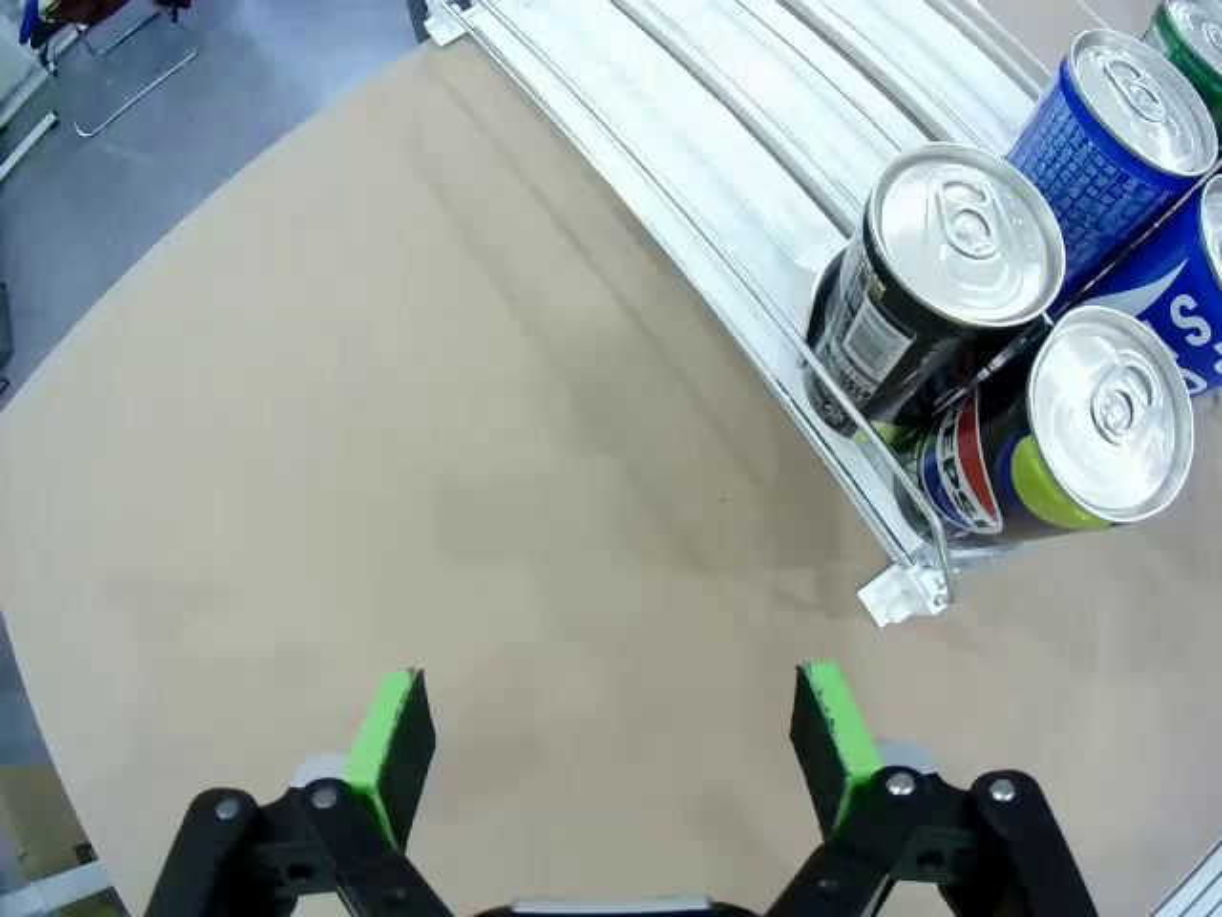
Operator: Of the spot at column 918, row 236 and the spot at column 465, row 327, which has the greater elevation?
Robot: The spot at column 918, row 236
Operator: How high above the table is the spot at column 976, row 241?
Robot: Roughly 124 mm
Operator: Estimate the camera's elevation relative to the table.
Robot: Roughly 263 mm
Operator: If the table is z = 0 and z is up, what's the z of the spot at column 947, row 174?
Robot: Roughly 124 mm
